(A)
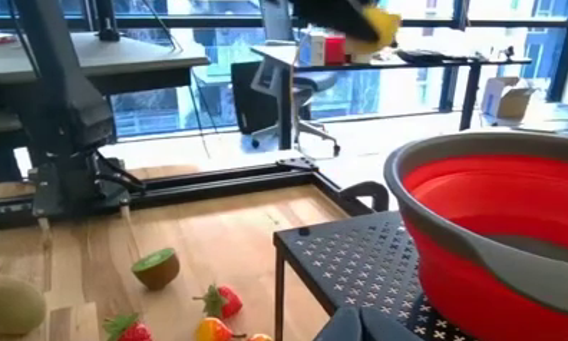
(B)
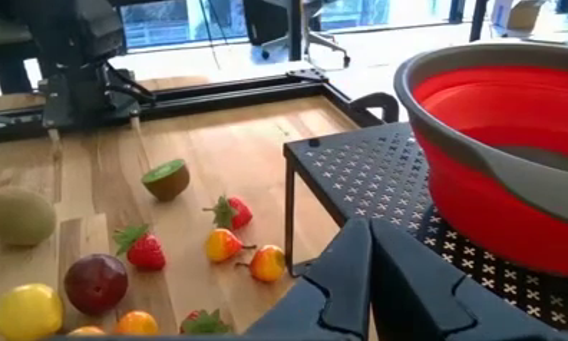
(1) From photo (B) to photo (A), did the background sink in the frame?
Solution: yes
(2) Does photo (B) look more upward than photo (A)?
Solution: no
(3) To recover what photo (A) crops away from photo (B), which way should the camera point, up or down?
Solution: down
